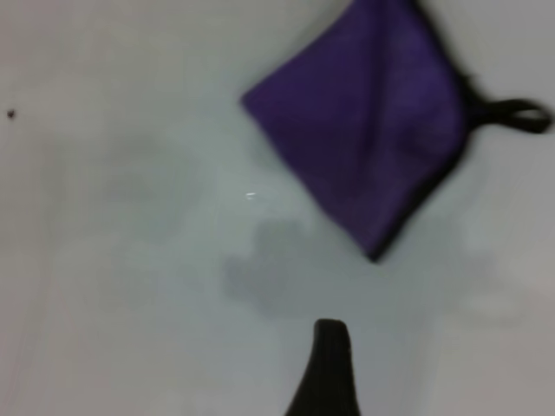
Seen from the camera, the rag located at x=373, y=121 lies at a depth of 31cm.
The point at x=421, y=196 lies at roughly 31cm from the camera.
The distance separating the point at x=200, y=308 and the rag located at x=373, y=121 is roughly 15cm.
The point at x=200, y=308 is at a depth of 31cm.
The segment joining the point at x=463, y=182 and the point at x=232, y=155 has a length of 14cm.
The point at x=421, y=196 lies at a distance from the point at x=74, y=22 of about 23cm.
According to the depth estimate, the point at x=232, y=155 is 31cm from the camera.
